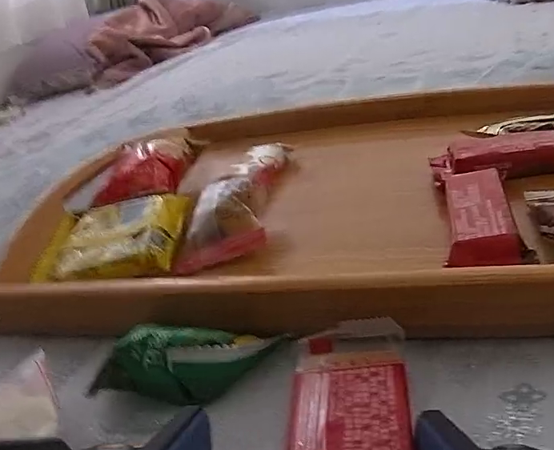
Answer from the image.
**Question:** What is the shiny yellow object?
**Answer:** It is a wrapped packet with a yellow wrapper.

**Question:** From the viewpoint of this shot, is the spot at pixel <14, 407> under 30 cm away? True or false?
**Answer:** True

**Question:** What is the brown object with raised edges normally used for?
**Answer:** Holding and carrying items

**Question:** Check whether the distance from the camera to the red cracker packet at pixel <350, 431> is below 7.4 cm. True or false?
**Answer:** False

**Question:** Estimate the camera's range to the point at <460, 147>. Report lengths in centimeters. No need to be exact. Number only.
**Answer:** 30

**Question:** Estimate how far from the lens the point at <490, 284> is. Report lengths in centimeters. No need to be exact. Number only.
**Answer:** 18

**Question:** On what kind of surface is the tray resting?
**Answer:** The tray is resting on a pale, patterned cloth that resembles a bedsheet.

